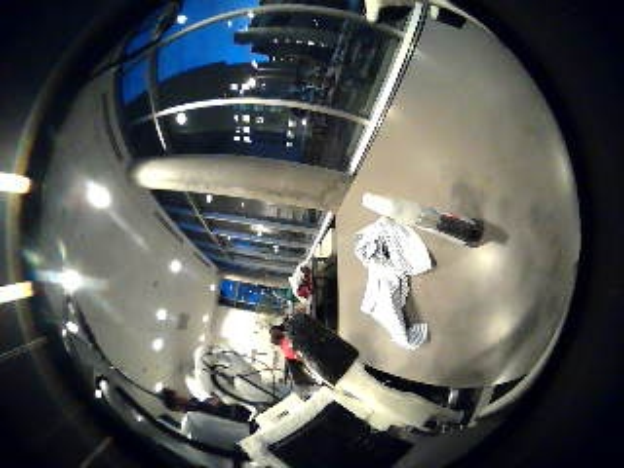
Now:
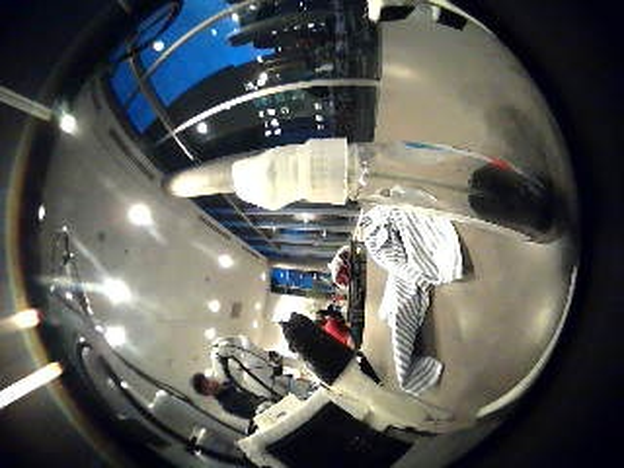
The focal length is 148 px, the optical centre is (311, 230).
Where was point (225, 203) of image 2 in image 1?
[184, 203]
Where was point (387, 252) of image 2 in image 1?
[374, 259]
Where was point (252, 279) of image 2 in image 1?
[201, 289]
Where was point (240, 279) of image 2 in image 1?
[190, 288]
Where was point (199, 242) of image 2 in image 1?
[152, 242]
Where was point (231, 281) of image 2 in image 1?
[180, 289]
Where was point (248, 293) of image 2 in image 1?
[197, 303]
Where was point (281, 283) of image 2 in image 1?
[230, 296]
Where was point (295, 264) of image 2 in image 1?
[245, 277]
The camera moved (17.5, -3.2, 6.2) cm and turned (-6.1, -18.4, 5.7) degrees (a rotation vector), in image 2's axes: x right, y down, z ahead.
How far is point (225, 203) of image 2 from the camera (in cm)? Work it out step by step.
Same point in image 1: (184, 203)
Lens distortion: too large to triangulate
Depth ~ 386.3 cm
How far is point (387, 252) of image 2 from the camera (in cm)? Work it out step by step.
Same point in image 1: (374, 259)
Lens distortion: small
Corrected for the turn = (374, 259) rotated by (6.1, 18.4, -5.7) degrees = (443, 237)
Parallax in x = 443 - 387 = 56 px
Pixels from centre = 443 - 311 = 132 px
Depth = (focal length * move right - pixels from centre * move ahead) / parallax = (148 * 17.5 - 132 * 6.2) / 56 = (2590 - 818.4) / 56 = 1771.6 / 56 = 31.6 cm
